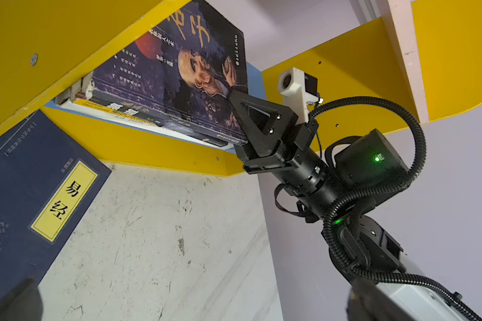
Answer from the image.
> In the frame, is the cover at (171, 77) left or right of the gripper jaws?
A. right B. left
B
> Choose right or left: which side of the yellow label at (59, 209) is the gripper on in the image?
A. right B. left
A
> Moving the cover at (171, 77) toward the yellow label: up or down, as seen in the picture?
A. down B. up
A
